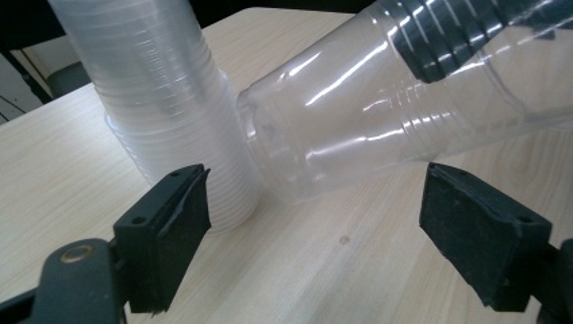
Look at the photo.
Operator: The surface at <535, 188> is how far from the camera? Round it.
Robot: 0.20 m.
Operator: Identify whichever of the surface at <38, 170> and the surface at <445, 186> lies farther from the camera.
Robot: The surface at <38, 170>.
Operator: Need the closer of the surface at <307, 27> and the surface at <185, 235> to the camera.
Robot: The surface at <185, 235>.
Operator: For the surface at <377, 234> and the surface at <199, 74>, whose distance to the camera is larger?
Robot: The surface at <377, 234>.
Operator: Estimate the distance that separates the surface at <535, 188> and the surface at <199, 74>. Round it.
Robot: 0.23 m.
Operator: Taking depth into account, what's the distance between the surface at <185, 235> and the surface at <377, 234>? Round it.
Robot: 0.14 m.
